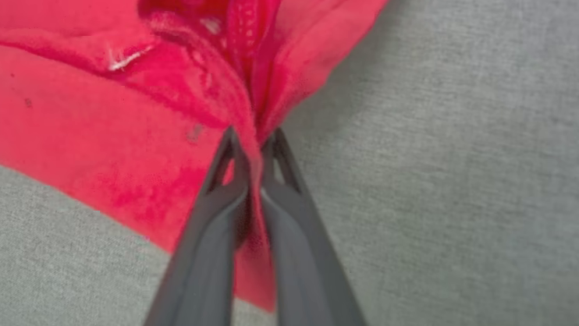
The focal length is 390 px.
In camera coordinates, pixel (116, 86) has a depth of 7 inches.
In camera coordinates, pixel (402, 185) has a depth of 6 inches.
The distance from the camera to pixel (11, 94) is 7 inches.
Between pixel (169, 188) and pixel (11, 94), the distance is 4 inches.
